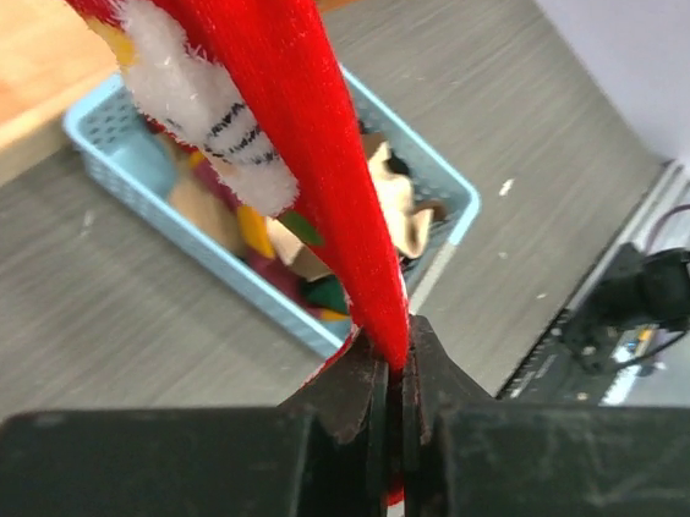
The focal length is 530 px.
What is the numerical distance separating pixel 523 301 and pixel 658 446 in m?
0.60

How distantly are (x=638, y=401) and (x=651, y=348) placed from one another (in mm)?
74

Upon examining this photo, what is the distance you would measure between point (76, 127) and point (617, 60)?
2.341 ft

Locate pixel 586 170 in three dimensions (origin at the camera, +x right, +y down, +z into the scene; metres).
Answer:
(0.336, -0.122, 0.700)

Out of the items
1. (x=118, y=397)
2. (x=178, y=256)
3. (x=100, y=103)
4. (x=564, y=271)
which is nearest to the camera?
(x=100, y=103)

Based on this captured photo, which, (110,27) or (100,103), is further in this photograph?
(100,103)

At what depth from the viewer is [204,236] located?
40.0 cm

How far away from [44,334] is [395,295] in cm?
40.2

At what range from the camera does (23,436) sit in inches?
1.42

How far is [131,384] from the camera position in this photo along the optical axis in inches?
17.09

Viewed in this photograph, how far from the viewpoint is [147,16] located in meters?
0.08

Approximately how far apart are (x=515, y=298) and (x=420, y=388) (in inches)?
21.16

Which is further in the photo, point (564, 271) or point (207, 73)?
point (564, 271)

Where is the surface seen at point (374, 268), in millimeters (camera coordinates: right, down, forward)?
(6, 2, 94)

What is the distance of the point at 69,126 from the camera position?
38.8cm

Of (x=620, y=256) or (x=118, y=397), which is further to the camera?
(x=620, y=256)

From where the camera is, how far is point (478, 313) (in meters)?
0.57

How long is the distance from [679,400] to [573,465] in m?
0.77

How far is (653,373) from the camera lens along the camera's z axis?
0.64 m

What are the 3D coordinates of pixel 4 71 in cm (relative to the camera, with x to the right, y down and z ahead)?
(-27.6, -15.3, 46.1)

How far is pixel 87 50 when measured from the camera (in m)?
0.49

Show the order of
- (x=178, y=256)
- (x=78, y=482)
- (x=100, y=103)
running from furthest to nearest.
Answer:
1. (x=178, y=256)
2. (x=100, y=103)
3. (x=78, y=482)

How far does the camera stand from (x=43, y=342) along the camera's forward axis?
422 millimetres
